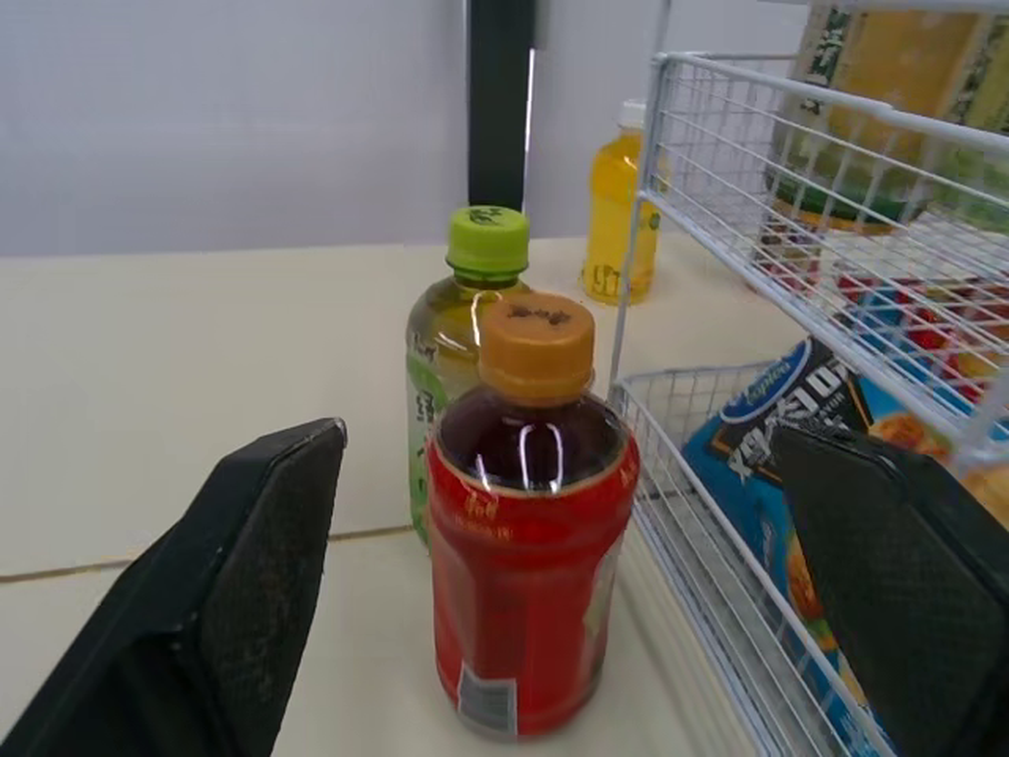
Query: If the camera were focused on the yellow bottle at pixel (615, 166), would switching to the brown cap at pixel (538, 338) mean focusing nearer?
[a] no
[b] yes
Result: [b]
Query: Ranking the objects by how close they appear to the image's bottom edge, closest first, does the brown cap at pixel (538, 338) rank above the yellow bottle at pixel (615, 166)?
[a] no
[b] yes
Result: [b]
